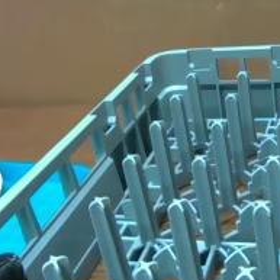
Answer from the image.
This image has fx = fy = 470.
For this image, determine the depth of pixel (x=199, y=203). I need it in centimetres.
That's 34.4 cm.
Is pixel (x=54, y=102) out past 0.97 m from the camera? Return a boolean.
False
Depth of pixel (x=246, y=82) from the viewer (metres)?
It's 0.472 m away.
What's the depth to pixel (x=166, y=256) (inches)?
Maybe 13.2 in.
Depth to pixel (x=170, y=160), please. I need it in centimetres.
Estimated at 41.1 cm.
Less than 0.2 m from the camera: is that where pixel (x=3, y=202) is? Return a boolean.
False
